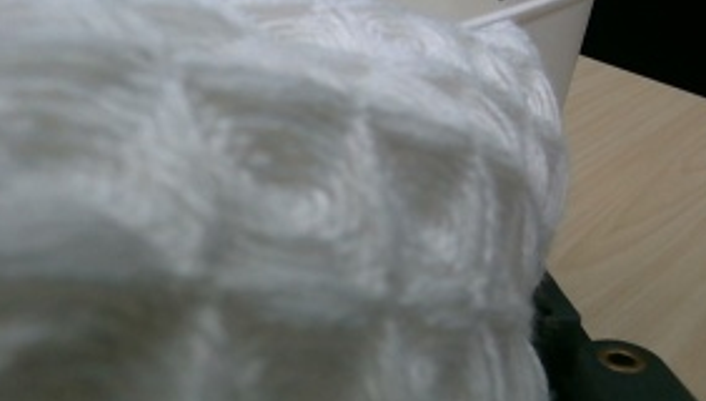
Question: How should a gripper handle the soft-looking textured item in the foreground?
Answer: It should grasp the item gently and avoid snagging or pulling its strands.

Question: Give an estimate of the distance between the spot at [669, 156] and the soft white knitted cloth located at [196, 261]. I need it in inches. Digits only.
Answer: 15.4

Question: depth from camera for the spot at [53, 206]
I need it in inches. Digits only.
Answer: 1.8

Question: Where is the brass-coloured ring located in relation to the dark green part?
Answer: The brass-coloured ring is set in the dark green part, around a hole.

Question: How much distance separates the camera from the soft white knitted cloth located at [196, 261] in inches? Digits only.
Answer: 1.9

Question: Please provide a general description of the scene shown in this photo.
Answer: A white, textured item that appears to be made of soft fabric or yarn fills most of the view and is blurred by its closeness to the camera. Behind it are part of a smooth white object and a light wood-grain surface, with a black area in the upper right corner. A dark green part with a brass-coloured ring around a hole is visible at the lower right.

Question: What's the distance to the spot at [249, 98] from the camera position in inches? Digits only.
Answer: 2.2

